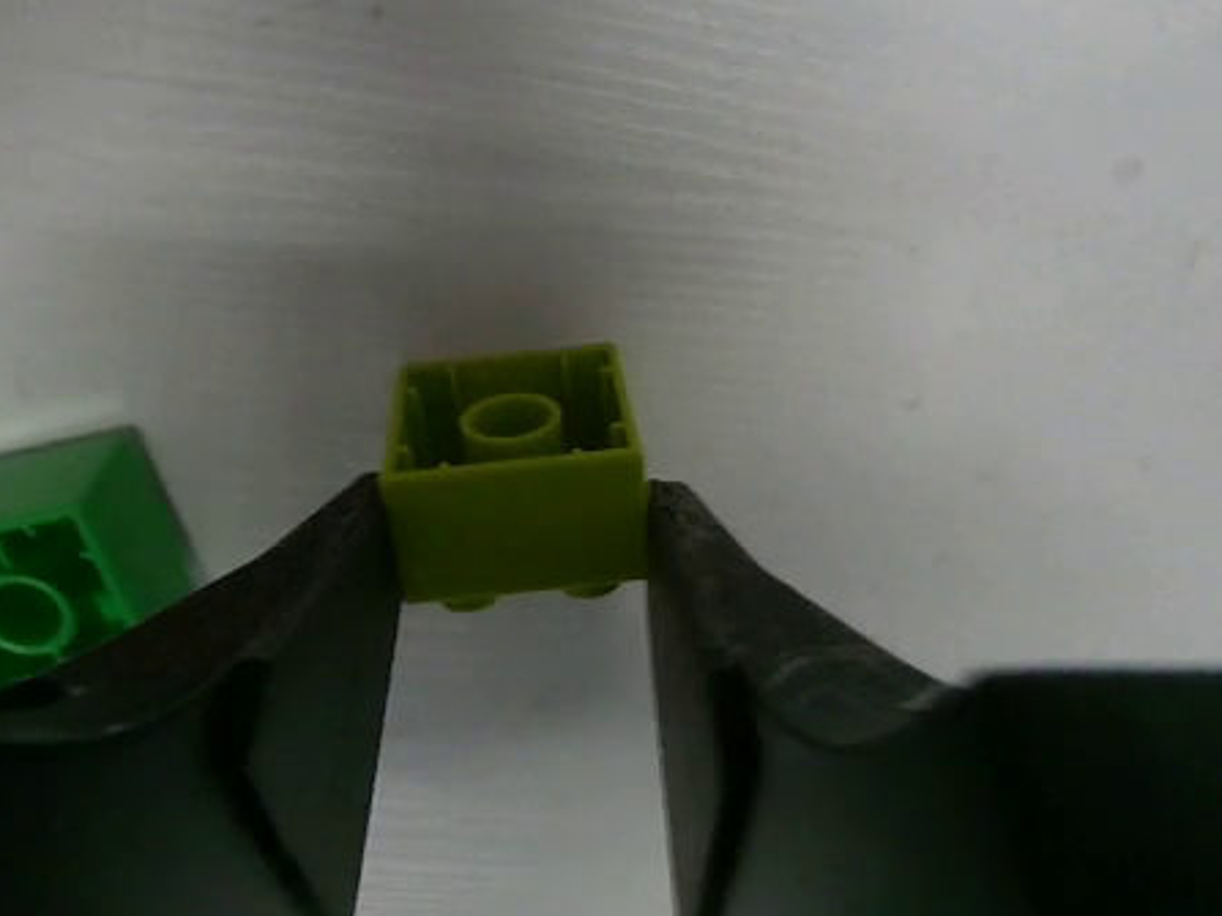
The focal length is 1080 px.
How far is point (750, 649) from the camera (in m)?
0.086
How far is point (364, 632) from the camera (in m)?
0.118
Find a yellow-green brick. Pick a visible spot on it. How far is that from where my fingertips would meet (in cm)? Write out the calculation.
Where the fingertips would meet: pixel (523, 503), depth ≈ 14.9 cm
Yellow-green brick: pixel (515, 479), depth ≈ 13.0 cm
Forward = object depth - fingertip depth = 13.0 - 14.9 = -1.9 cm
Right of the fingertips ≈ 0.0 cm
Down from the fingertips ≈ -0.5 cm
Distance = sqrt(forward^2 + right^2 + down^2) = sqrt((-1.9)^2 + 0.0^2 + (-0.5)^2) = 2.0 cm
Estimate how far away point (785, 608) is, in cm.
9.7
